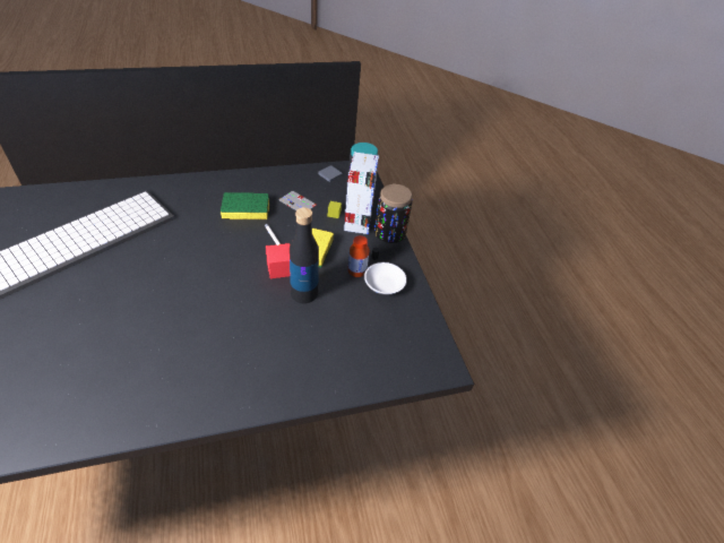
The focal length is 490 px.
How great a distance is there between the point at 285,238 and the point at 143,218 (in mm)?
345

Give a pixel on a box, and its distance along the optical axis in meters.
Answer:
(361, 192), 1.154 meters

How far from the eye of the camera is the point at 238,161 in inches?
64.07

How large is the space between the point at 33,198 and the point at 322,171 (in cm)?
73.4

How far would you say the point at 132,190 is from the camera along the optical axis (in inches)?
50.56

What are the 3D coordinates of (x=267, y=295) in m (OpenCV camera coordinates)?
(-0.206, 0.053, 1.080)

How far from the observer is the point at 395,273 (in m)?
1.143

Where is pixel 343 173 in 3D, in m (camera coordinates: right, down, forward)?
(-0.053, -0.279, 1.411)

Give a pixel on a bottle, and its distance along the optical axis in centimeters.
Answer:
[303,259], 97.5 centimeters

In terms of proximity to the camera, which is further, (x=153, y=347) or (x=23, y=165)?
(x=23, y=165)

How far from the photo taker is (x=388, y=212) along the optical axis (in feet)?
3.784

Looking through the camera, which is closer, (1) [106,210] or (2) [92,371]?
(2) [92,371]

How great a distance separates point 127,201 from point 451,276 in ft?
4.516

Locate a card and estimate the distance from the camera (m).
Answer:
(296, 201), 1.307 m

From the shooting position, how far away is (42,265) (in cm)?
106.5

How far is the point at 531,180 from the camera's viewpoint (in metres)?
2.733

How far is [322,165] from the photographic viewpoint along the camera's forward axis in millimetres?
1430

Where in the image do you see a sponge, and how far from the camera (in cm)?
[244,206], 123.7 cm

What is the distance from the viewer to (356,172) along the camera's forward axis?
3.712 feet

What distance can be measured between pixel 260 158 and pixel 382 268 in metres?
0.727

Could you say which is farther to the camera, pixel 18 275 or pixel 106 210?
pixel 106 210
